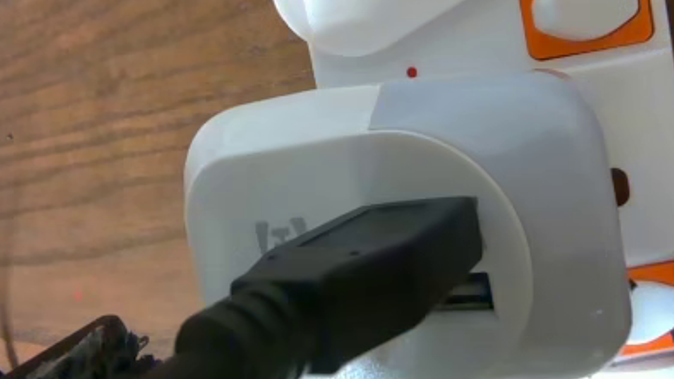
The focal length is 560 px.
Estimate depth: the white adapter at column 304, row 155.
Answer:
7.6 cm
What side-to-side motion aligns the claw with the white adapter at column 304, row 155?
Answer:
left by 1.2 cm
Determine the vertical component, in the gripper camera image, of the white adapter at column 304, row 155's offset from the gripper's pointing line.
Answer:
up by 3.8 cm
